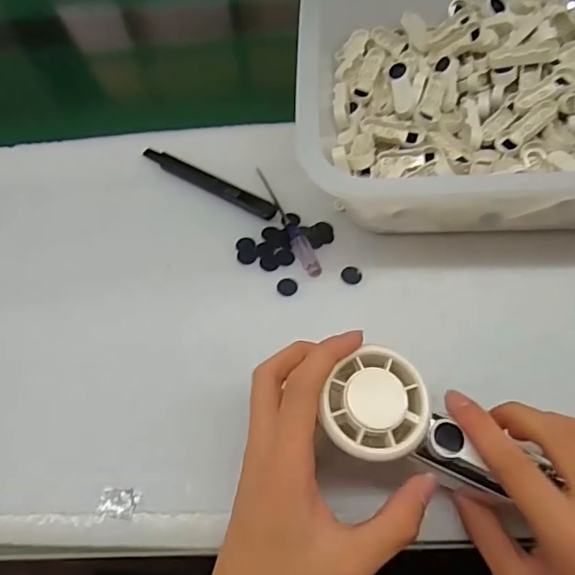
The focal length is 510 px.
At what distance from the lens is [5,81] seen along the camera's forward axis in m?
0.95

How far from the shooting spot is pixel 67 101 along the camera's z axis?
0.99 meters

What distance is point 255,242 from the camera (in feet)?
1.30

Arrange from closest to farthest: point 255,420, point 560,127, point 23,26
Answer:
point 255,420
point 560,127
point 23,26

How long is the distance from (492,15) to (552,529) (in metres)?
0.39

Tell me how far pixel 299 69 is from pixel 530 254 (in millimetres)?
218

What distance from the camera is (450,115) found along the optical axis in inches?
16.13

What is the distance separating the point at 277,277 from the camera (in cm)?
37.9

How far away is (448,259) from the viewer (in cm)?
38.3

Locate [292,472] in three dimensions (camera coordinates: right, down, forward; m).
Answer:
(0.002, 0.085, 0.236)

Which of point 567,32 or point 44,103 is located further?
point 44,103

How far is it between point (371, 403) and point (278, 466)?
54mm

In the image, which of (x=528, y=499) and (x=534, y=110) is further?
(x=534, y=110)

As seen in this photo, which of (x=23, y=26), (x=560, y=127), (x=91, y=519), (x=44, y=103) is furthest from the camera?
(x=44, y=103)

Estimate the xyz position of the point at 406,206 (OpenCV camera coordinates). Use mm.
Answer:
(82, -56, 356)

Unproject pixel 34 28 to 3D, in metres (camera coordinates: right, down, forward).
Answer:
(-0.423, -0.433, 0.857)

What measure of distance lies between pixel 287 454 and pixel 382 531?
5.4 cm

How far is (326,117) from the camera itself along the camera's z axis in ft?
1.32

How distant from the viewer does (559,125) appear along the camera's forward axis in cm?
38.8

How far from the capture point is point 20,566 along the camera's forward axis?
68.8cm

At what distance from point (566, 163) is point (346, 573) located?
0.991 feet

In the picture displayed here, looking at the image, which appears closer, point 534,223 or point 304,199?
point 534,223
